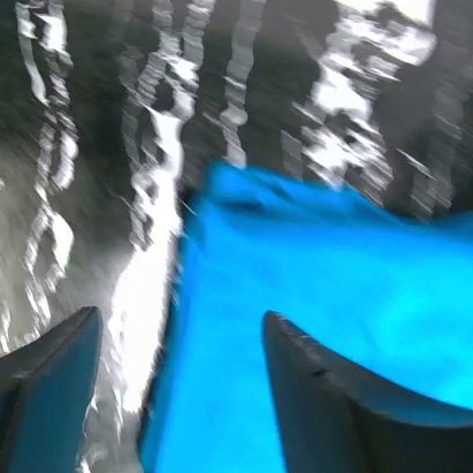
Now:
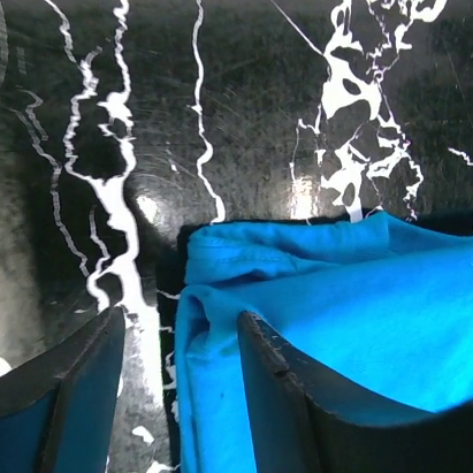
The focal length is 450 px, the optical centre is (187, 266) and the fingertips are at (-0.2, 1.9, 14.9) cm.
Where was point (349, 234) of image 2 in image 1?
[325, 198]
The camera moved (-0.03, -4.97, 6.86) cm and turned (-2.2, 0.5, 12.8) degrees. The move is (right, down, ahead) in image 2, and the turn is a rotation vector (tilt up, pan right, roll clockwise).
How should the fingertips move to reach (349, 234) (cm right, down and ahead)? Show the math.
Same point in image 1: (325, 198)
Lens distortion: small
Corrected for the turn = (325, 198) rotated by (2.2, -0.5, -12.8) degrees = (301, 152)
Disparity in y = 152 - 234 = -82 px
Pixels from centre = 152 - 266 = -114 px
Depth = (focal length * move down - pixels from centre * move ahead) / disparity = (450 * (-4.97) - (-114) * 6.86) / (-82) = (-2236.5 - (-782.04)) / (-82) = -1454.46 / (-82) = 17.7 cm
Right of the camera = (x - centre x) * depth / focal length = (349 - 187) * 17.7 / 450 = 6.4 cm
Down from the camera = (y - centre y) * depth / focal length = (234 - 266) * 17.7 / 450 = -1.3 cm
Offset = (right, down, depth) - fingertips = (6.4, -1.3, 17.7) - (-0.2, 1.9, 14.9) = (6.6, -3.2, 2.8) cm
Between the fingers? no
